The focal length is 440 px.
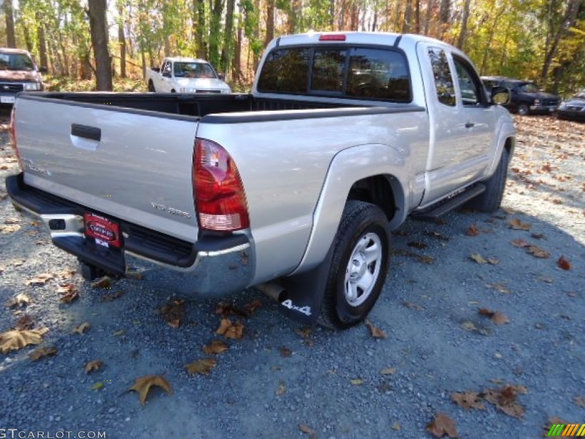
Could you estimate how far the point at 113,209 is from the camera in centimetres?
247

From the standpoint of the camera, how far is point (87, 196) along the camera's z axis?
103 inches

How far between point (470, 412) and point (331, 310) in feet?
3.20

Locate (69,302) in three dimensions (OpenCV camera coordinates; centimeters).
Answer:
(-165, 61, 327)

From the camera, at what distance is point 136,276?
2.37 meters

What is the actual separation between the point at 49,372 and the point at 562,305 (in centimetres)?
380

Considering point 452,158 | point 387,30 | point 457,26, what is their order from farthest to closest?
point 387,30 > point 457,26 > point 452,158

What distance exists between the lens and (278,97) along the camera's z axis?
4.50 metres

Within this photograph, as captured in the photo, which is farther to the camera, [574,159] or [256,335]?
[574,159]

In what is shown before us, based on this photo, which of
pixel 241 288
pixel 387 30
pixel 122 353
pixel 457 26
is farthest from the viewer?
pixel 387 30

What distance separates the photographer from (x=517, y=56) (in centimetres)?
2637

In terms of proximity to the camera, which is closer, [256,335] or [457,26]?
[256,335]

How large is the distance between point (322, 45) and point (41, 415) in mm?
3605

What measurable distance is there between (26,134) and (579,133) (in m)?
16.4

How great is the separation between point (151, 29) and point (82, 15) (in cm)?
527

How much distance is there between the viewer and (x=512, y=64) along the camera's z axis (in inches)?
1054

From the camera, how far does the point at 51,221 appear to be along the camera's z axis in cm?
263

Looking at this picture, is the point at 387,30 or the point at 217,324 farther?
the point at 387,30

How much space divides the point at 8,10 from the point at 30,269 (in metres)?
28.7

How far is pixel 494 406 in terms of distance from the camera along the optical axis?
251cm

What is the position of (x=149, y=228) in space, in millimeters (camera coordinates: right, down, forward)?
(-758, 49, 2344)

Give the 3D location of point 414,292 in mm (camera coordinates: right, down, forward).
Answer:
(1030, 615, 3698)

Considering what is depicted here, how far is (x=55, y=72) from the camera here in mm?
33495
